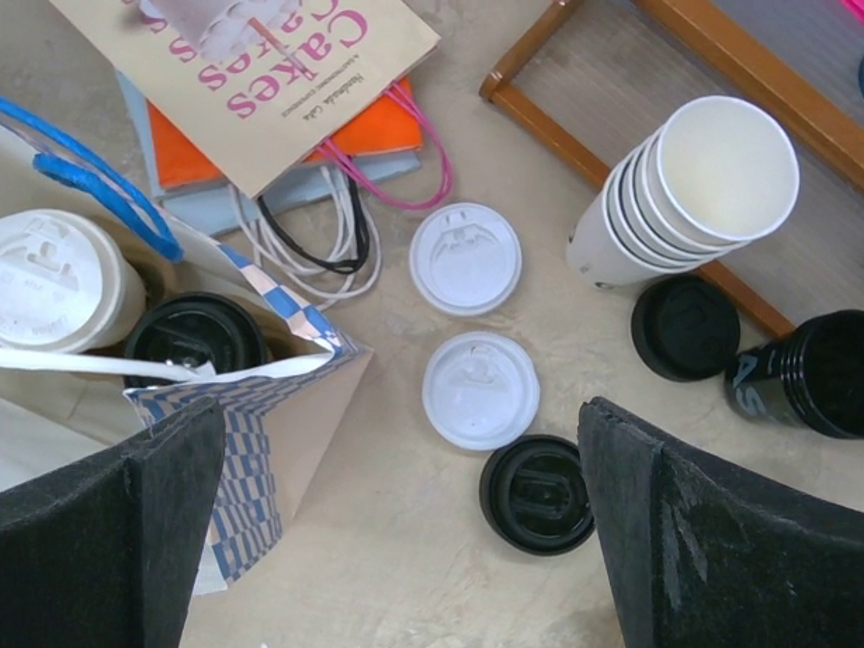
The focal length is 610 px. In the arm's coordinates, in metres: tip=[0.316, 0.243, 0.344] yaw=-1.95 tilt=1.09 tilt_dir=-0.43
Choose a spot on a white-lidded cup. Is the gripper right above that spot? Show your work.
White-lidded cup: at (51, 279)
Going straight down, the gripper lands at: (368, 449)
Gap right in the picture ≈ -0.188 m
Gap up in the picture ≈ 0.093 m
Picture right, in the arm's axes = (cos(yaw), sin(yaw)) = (cos(-1.95), sin(-1.95)) = (-0.370, -0.929)
Picture up, in the arm's axes = (-sin(yaw), cos(yaw)) = (0.929, -0.370)
Move = gap right · picture right + gap up · picture up = -0.188 · (-0.370, -0.929) + 0.093 · (0.929, -0.370) = (0.156, 0.140) m
Goal = tip + move = (0.316, 0.243) + (0.156, 0.140) = (0.472, 0.383) m
Length of the move = √(0.156² + 0.140²) = 0.210 m
Lined up (within 0.02 m)? 0.210 ≥ 0.02, so no
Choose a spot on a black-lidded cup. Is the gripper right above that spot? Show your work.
Black-lidded cup: at (194, 335)
Going straight down, the gripper lands at: (368, 449)
Gap right in the picture ≈ -0.107 m
Gap up in the picture ≈ 0.064 m
Picture right, in the arm's axes = (cos(yaw), sin(yaw)) = (cos(-1.95), sin(-1.95)) = (-0.370, -0.929)
Picture up, in the arm's axes = (-sin(yaw), cos(yaw)) = (0.929, -0.370)
Move = gap right · picture right + gap up · picture up = -0.107 · (-0.370, -0.929) + 0.064 · (0.929, -0.370) = (0.099, 0.076) m
Goal = tip + move = (0.316, 0.243) + (0.099, 0.076) = (0.415, 0.319) m
Length of the move = √(0.099² + 0.076²) = 0.125 m
Lined up (within 0.02 m)? 0.125 ≥ 0.02, so no
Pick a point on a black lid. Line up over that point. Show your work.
Black lid: at (537, 492)
Going straight down, the gripper lands at: (368, 449)
Gap right in the picture ≈ 0.123 m
Gap up in the picture ≈ -0.033 m
Picture right, in the arm's axes = (cos(yaw), sin(yaw)) = (cos(-1.95), sin(-1.95)) = (-0.370, -0.929)
Picture up, in the arm's axes = (-sin(yaw), cos(yaw)) = (0.929, -0.370)
Move = gap right · picture right + gap up · picture up = 0.123 · (-0.370, -0.929) + (-0.033) · (0.929, -0.370) = (-0.076, -0.102) m
Goal = tip + move = (0.316, 0.243) + (-0.076, -0.102) = (0.240, 0.141) m
Length of the move = √((-0.076)² + (-0.102)²) = 0.127 m
Lined up before the move (within 0.02 m)? 0.127 ≥ 0.02, so no
